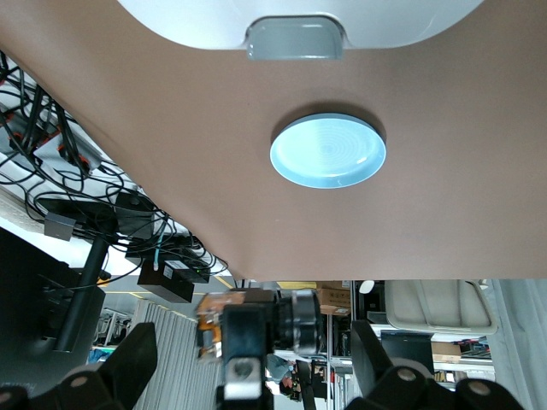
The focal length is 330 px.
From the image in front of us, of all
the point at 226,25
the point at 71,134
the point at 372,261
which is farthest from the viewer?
the point at 372,261

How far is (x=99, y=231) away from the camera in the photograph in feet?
2.83

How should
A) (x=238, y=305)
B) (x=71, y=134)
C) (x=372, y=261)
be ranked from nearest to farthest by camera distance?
1. (x=238, y=305)
2. (x=71, y=134)
3. (x=372, y=261)

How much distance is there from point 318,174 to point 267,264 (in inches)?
21.86

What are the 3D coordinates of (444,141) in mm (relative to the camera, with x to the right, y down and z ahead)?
(266, -102, 517)

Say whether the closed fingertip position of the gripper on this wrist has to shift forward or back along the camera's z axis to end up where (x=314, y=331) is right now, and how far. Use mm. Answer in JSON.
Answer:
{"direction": "forward", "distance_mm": 139}

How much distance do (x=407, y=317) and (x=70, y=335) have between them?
4.014 feet

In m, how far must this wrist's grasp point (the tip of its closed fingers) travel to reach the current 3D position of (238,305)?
0.14

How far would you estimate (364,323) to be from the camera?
140mm

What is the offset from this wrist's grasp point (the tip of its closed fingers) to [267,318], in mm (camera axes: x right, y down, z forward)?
(4, 42, 138)

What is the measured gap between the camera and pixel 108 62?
1.424 feet

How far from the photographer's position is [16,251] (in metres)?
0.71

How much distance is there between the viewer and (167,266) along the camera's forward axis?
1.04 meters

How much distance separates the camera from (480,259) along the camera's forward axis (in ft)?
3.02

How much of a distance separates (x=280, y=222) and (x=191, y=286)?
55.0cm

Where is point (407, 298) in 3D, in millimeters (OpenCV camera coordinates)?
(573, 401, 1430)

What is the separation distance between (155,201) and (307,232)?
0.38m

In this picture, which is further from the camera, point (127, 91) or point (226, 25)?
point (127, 91)

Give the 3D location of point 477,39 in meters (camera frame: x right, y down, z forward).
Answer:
(0.227, -0.187, 0.368)

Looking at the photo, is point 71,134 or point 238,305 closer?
point 238,305

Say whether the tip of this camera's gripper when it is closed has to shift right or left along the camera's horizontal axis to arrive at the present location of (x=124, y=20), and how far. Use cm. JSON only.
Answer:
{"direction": "left", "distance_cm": 16.5}

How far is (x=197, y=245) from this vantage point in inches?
38.13

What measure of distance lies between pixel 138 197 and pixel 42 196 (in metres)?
0.27

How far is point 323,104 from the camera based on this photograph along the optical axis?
471 mm

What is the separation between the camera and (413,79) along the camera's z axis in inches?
16.53

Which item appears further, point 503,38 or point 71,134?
point 71,134

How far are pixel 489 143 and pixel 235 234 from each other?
2.025 feet
